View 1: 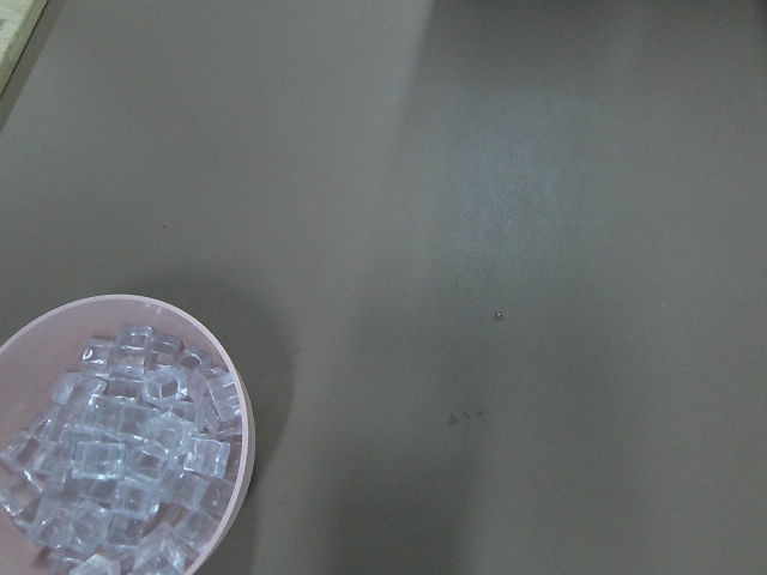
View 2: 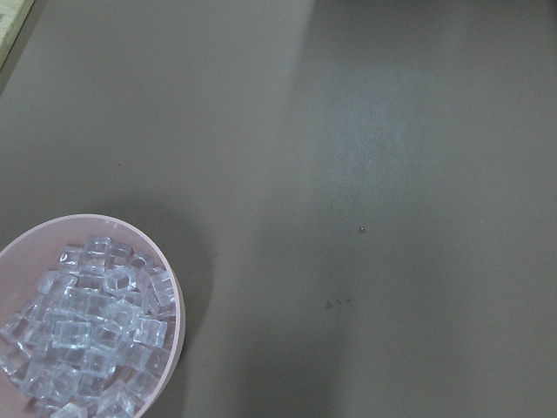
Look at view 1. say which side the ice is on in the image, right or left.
left
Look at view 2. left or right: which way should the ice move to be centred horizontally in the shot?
right
